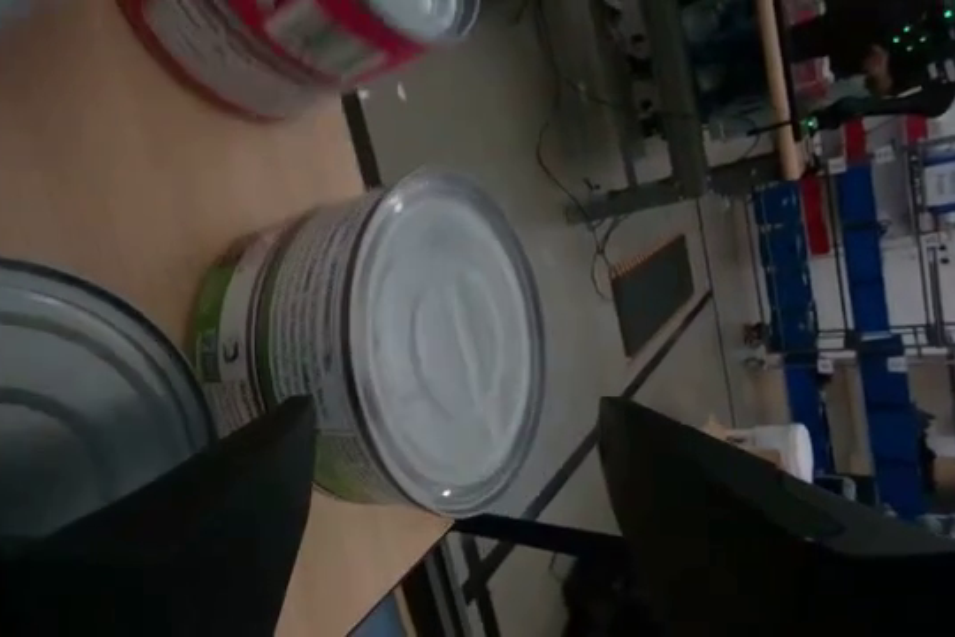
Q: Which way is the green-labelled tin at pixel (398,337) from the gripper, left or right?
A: Going by the photo, left.
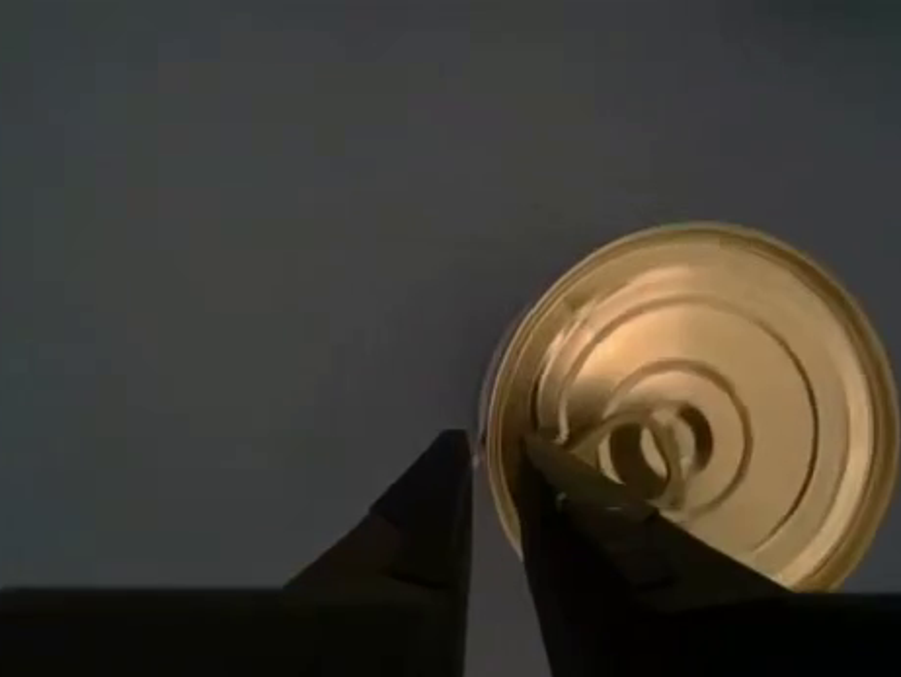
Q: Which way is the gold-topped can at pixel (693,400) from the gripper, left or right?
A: Going by the photo, right.
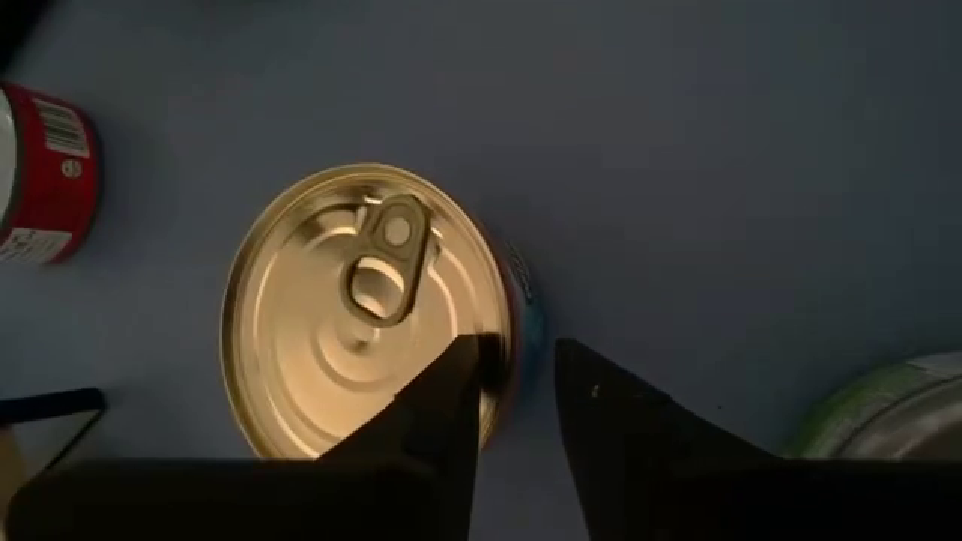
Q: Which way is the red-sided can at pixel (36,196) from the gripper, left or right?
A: Going by the photo, left.
